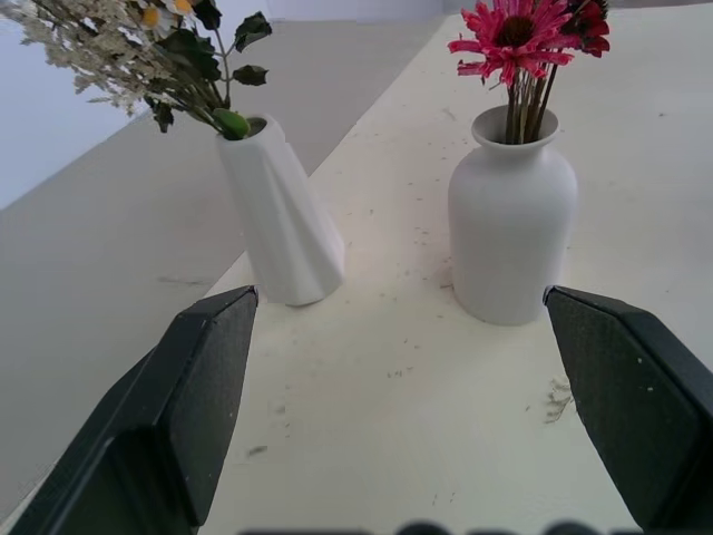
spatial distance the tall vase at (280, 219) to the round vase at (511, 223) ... 5.9 in
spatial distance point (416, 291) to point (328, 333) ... 3.0 in
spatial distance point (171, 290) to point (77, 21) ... 9.5 in
